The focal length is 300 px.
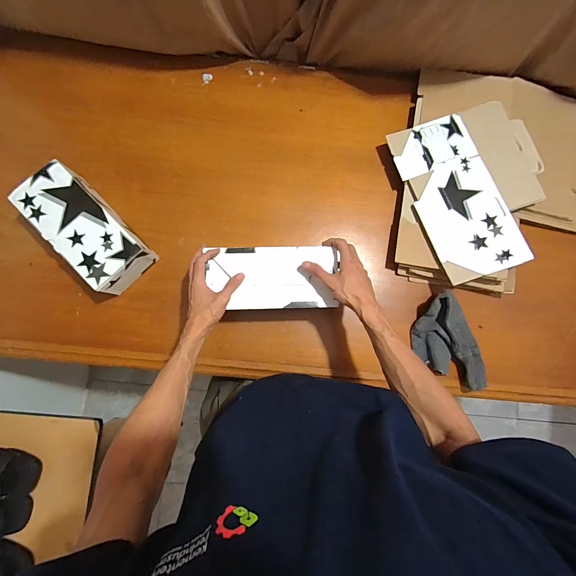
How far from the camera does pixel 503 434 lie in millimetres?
1316

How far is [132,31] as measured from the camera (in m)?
0.647

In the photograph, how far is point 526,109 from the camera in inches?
26.53

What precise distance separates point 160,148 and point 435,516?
2.585 feet

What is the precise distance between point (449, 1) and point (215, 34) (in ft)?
1.429

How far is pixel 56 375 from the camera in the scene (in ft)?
3.839

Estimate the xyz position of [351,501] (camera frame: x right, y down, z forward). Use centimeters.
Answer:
(4.4, 15.0, 21.1)

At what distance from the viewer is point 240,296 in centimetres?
59.2

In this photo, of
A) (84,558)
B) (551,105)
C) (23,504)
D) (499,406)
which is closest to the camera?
(84,558)

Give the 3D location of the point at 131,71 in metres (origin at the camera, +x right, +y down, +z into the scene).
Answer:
(-0.372, -0.515, 0.716)

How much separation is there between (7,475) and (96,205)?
562mm

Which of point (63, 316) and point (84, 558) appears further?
point (63, 316)

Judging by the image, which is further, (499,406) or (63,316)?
(499,406)

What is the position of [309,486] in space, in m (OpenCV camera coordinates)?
(0.017, 0.152, 0.231)

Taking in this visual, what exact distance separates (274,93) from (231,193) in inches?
10.45

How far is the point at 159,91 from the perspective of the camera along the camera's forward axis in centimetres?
71.0

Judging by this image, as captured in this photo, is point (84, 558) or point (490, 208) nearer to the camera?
point (84, 558)

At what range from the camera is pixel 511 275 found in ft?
2.134

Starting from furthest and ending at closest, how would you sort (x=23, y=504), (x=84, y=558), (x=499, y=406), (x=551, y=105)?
(x=499, y=406)
(x=551, y=105)
(x=23, y=504)
(x=84, y=558)

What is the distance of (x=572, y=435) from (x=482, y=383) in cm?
111.3

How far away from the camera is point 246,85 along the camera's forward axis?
71.7 centimetres

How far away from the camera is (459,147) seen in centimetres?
66.7

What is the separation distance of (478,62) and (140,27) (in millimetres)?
735
